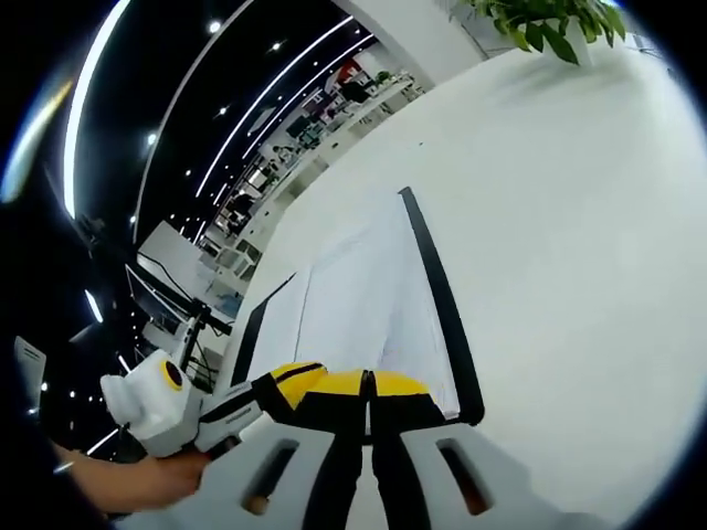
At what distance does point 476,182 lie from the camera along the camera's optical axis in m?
0.235

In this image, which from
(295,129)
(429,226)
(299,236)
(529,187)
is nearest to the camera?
(529,187)

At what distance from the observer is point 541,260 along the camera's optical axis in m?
0.135

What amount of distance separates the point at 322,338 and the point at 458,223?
0.641 feet

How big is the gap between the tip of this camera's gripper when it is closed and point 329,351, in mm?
118

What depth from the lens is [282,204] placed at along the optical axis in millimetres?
2597

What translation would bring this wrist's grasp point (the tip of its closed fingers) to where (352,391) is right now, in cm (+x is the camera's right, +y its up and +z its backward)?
(-0.8, 1.4, 4.3)

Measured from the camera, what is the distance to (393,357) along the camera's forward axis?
17.5cm

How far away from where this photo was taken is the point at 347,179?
630 millimetres

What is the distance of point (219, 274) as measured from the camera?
10.113 ft

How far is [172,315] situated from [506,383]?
0.694 meters

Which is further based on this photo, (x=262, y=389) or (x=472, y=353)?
(x=262, y=389)

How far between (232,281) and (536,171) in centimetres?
368.6

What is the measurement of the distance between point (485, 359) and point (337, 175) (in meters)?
0.765

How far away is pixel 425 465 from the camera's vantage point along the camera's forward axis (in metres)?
0.043

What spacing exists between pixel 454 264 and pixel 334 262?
0.194 m

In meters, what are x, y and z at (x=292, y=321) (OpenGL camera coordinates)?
(-0.109, -0.080, -0.343)

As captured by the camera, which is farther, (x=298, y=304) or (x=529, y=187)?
(x=298, y=304)

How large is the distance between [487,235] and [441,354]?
0.371 ft

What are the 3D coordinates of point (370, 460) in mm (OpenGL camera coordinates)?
(6, -148, -136)

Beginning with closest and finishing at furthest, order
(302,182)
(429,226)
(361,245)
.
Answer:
(429,226)
(361,245)
(302,182)

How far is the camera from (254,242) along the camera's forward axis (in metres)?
2.706

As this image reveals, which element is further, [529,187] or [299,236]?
[299,236]

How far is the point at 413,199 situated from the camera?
307 millimetres

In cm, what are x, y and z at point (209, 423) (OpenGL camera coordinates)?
(-12.8, -12.8, -13.1)

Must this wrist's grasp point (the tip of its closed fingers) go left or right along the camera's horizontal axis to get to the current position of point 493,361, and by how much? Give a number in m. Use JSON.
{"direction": "right", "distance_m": 0.081}

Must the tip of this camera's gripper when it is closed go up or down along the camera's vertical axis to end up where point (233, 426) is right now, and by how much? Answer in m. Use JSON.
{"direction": "down", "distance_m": 0.059}
